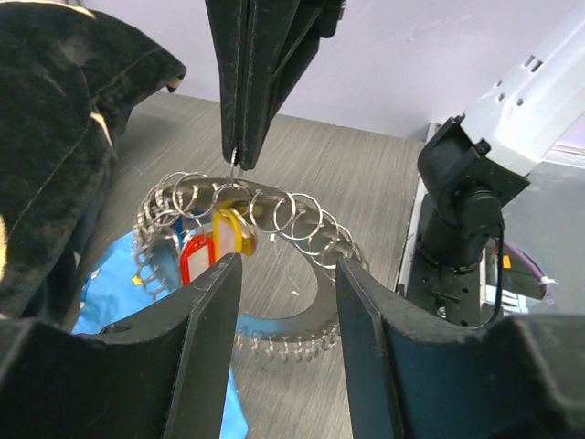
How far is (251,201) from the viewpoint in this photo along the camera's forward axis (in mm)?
173

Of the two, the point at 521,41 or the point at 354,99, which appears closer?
the point at 521,41

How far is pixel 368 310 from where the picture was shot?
0.089 meters

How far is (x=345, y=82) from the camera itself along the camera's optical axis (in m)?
0.641

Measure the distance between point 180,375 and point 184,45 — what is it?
2.496ft

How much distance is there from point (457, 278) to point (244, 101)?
1.043ft

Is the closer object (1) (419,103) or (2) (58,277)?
(2) (58,277)

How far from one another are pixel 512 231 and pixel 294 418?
343 mm

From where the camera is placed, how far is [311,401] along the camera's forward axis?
0.970ft

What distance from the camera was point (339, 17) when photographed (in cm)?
17.7

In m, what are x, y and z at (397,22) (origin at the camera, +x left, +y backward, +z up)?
(-0.162, -0.552, 0.308)

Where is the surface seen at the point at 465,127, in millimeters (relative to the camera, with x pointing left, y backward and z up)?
(-151, -310, 81)

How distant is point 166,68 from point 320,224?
0.440 metres

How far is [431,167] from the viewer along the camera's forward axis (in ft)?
1.087

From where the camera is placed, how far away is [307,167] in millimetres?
535

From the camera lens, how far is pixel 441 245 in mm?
369

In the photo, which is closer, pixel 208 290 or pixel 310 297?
pixel 208 290

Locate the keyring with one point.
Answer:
[303,220]
